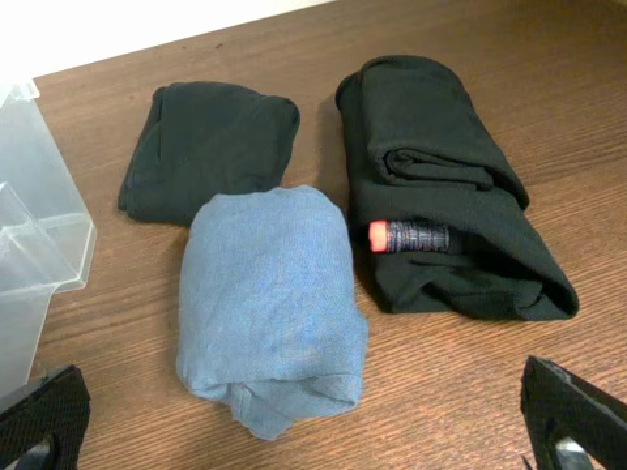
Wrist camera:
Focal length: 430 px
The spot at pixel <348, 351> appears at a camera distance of 0.185 m.
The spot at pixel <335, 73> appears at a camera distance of 0.457 m.
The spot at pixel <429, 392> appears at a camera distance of 0.224 m.
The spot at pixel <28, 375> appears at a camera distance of 0.235 m.
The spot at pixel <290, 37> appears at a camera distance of 0.528 m.
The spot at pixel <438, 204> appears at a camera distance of 0.249 m.
